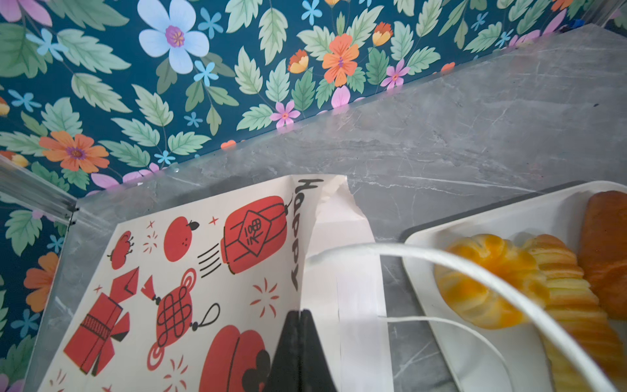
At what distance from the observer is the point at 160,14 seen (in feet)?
0.943

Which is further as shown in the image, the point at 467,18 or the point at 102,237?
the point at 467,18

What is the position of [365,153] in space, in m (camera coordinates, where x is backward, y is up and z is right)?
(-0.381, 0.075, 0.113)

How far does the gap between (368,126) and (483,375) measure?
1.165 ft

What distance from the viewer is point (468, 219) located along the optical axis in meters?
0.287

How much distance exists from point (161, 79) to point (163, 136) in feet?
0.328

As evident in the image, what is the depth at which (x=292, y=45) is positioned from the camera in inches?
14.23

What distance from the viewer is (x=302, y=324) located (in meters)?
0.083

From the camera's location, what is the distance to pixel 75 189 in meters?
0.436

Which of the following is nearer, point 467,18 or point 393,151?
point 393,151

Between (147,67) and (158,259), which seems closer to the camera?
(158,259)

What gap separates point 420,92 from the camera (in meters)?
0.435

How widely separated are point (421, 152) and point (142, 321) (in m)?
0.427

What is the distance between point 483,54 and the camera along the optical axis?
1.591 ft

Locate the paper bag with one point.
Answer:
(189, 271)

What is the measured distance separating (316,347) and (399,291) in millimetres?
235

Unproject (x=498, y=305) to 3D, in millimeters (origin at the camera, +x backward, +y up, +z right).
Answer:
(-207, -94, 188)

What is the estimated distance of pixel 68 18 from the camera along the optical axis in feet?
0.867
